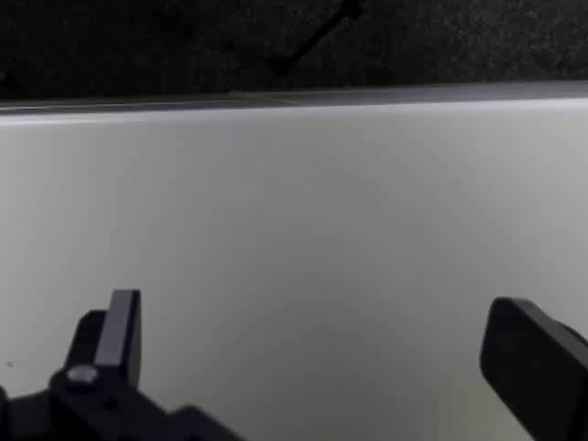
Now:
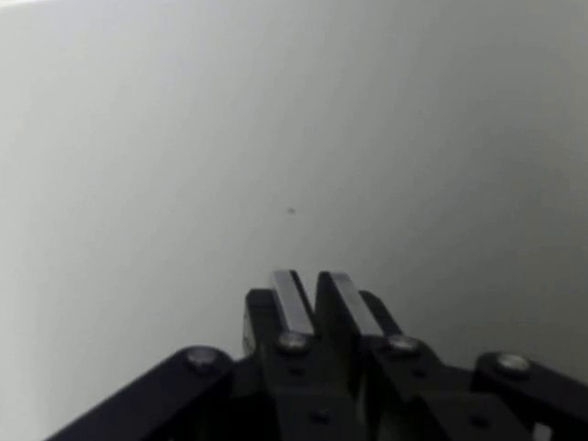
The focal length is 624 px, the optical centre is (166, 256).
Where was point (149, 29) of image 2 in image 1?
out of view
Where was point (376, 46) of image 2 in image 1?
[93, 215]
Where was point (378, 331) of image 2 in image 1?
on the gripper
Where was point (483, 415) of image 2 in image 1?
on the gripper
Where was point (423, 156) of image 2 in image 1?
[140, 324]
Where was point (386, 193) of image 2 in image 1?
hidden
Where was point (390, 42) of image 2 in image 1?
[107, 213]
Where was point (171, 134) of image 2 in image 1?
out of view
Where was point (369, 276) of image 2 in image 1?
hidden
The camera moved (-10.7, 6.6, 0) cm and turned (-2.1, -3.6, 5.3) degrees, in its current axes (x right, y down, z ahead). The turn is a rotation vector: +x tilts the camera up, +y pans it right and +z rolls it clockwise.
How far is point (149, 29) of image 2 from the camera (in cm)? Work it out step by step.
In image 1: out of view, so can't triangulate
Depth by eye ≈ 27.4 cm
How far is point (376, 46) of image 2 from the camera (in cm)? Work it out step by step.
In image 1: (93, 215)
Lens distortion: small
Without the rotation = (93, 215) rotated by (2.1, 3.6, -5.3) degrees = (128, 197)
Parallax in x = 128 − 376 = -248 px
Pixels from centre = 128 − 166 = -38 px
Depth = (focal length × move right − pixels from centre × move ahead) / parallax = (624 × (-10.7) − (-38) × 0) / (-248) = (-6676.8 − 0) / (-248) = -6676.8 / (-248) = 26.9 cm
